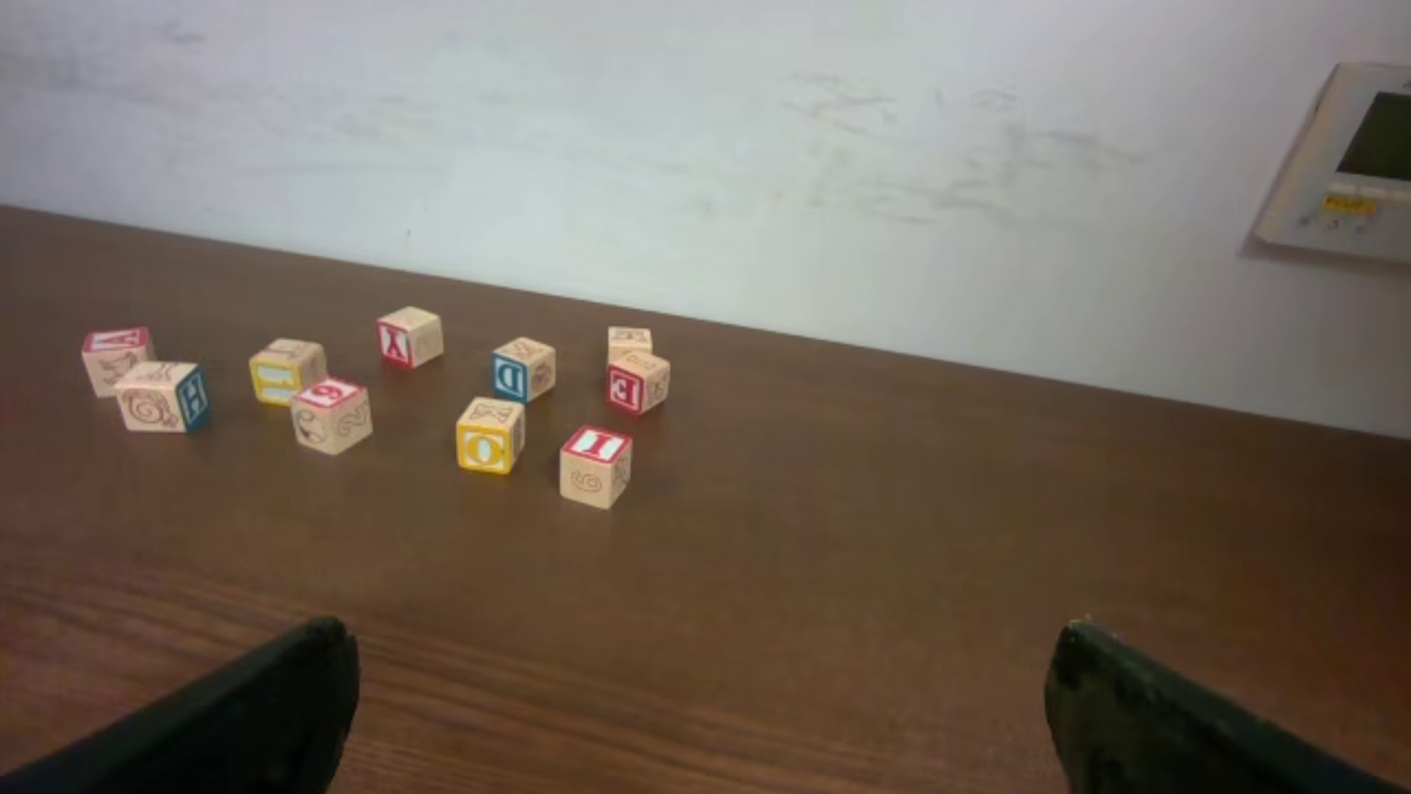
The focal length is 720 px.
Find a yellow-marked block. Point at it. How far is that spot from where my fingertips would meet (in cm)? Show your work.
Where the fingertips would meet: at (697, 657), depth ≈ 9.5 cm
Yellow-marked block: at (492, 420), depth ≈ 39.7 cm
Ahead = object depth − fingertip depth = 39.7 − 9.5 = 30.2 cm
Right of the fingertips ≈ -11.4 cm
Down from the fingertips ≈ -2.1 cm
Straight-line distance = √(ahead² + right² + down²) = √(30.2² + (-11.4)² + (-2.1)²) = 32.3 cm
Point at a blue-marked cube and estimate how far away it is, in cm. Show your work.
Pixel: (521, 360)
Opposite edges: (492, 370), (554, 370)
Span in the image = 554 − 492 = 62 px
Actual span ≈ 4.0 cm
Depth = focal length × actual span / span in the image = 720 × 4.0 / 62 = 46.5 cm
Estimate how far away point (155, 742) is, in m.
0.062
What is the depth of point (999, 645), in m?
0.335
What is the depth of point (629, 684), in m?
0.294
